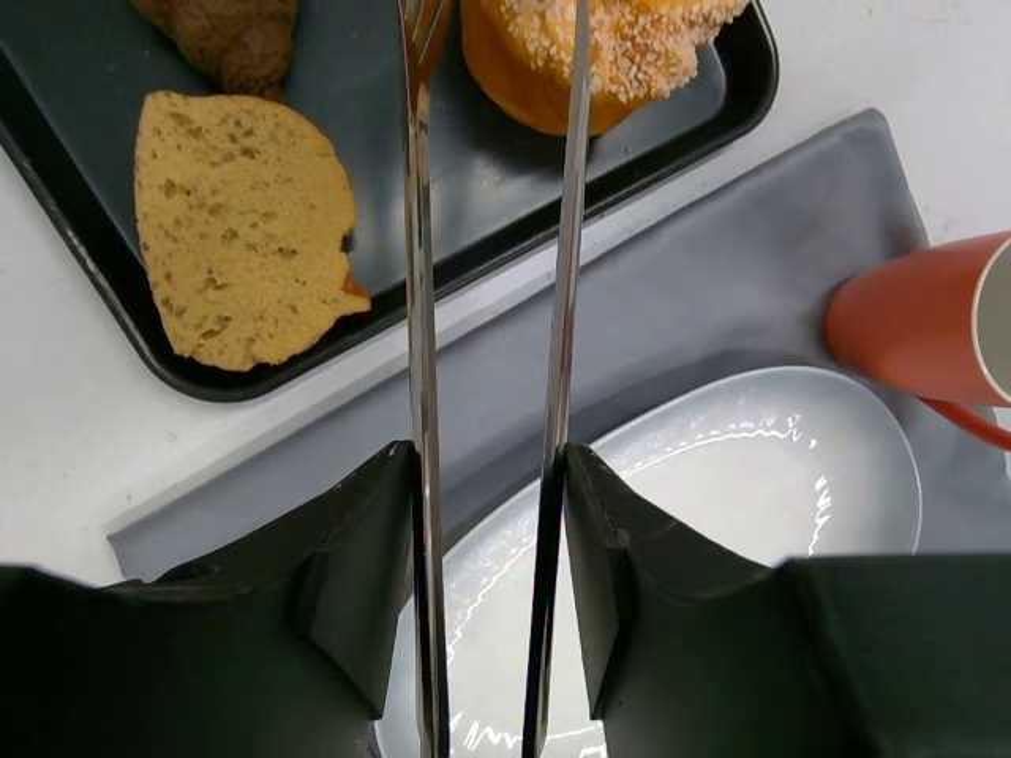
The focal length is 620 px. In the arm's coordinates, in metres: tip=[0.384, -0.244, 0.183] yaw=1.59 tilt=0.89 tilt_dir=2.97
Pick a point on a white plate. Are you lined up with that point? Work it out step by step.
White plate: pixel (784, 461)
Where the gripper would land if lowered straight down: (425, 414)
Offset right in the picture ≈ 0.199 m
Offset up in the picture ≈ -0.031 m
Picture right, in the arm's axes = (cos(yaw), sin(yaw)) = (cos(1.59), sin(1.59)) = (-0.019, 1.000)
Picture up, in the arm's axes = (-sin(yaw), cos(yaw)) = (-1.000, -0.019)
Move = offset right × picture right + offset up × picture up = 0.199 × (-0.019, 1.000) + (-0.031) × (-1.000, -0.019) = (0.027, 0.200) m
Target = tip + move = (0.384, -0.244) + (0.027, 0.200) = (0.411, -0.044) m
Length of the move = √(0.027² + 0.200²) = 0.202 m
Lined up (within 0.02 m)? 0.202 ≥ 0.02, so no
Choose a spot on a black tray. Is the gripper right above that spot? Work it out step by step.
Black tray: pixel (82, 62)
Where the gripper would land if lowered straight down: (425, 414)
Offset right in the picture ≈ -0.146 m
Offset up in the picture ≈ 0.156 m
Picture right, in the arm's axes = (cos(yaw), sin(yaw)) = (cos(1.59), sin(1.59)) = (-0.019, 1.000)
Picture up, in the arm's axes = (-sin(yaw), cos(yaw)) = (-1.000, -0.019)
Move = offset right × picture right + offset up × picture up = -0.146 × (-0.019, 1.000) + 0.156 × (-1.000, -0.019) = (-0.153, -0.149) m
Target = tip + move = (0.384, -0.244) + (-0.153, -0.149) = (0.231, -0.393) m
Length of the move = √((-0.153)² + (-0.149)²) = 0.214 m
Lined up (within 0.02 m)? 0.214 ≥ 0.02, so no
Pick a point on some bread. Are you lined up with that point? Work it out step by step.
Bread: pixel (244, 198)
Where the gripper would land if lowered straight down: (425, 414)
Offset right in the picture ≈ -0.076 m
Offset up in the picture ≈ 0.093 m
Picture right, in the arm's axes = (cos(yaw), sin(yaw)) = (cos(1.59), sin(1.59)) = (-0.019, 1.000)
Picture up, in the arm's axes = (-sin(yaw), cos(yaw)) = (-1.000, -0.019)
Move = offset right × picture right + offset up × picture up = -0.076 × (-0.019, 1.000) + 0.093 × (-1.000, -0.019) = (-0.092, -0.078) m
Target = tip + move = (0.384, -0.244) + (-0.092, -0.078) = (0.292, -0.322) m
Length of the move = √((-0.092)² + (-0.078)²) = 0.121 m
Lined up (within 0.02 m)? 0.121 ≥ 0.02, so no
